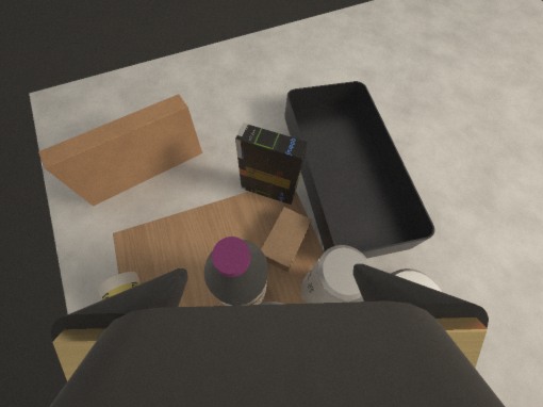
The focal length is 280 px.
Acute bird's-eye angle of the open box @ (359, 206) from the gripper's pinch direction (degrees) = 79
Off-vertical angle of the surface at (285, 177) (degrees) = 0
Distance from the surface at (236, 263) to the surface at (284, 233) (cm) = 18
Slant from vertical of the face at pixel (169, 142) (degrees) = 0
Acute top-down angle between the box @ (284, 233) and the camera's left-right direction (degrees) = 63
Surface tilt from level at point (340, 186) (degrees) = 0
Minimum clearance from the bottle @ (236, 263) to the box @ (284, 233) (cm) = 2
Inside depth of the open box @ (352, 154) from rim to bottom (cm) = 5
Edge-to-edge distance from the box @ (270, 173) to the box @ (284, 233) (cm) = 2
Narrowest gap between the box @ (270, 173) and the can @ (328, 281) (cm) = 11
